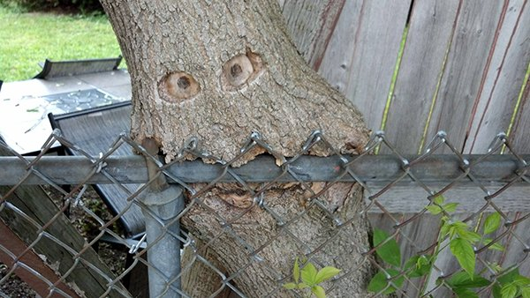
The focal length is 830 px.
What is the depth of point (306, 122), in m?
0.801
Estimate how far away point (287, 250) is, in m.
0.853
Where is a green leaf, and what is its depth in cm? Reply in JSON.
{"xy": [387, 248], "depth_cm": 89.1}
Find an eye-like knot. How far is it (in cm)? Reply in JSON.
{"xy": [240, 70], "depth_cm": 78.1}
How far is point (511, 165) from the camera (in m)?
0.785
